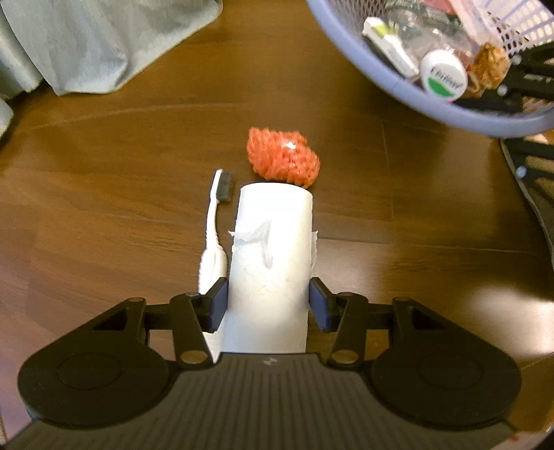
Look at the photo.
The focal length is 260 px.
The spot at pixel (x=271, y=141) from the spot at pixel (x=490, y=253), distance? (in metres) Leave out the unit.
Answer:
0.230
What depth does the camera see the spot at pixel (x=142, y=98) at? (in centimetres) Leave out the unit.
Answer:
27.1
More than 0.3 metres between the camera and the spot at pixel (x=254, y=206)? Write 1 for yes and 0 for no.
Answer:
0
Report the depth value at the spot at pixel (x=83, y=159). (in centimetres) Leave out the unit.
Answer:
24.7
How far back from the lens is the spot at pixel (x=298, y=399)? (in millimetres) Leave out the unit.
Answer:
50
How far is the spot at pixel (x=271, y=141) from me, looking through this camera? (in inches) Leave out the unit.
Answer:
7.6
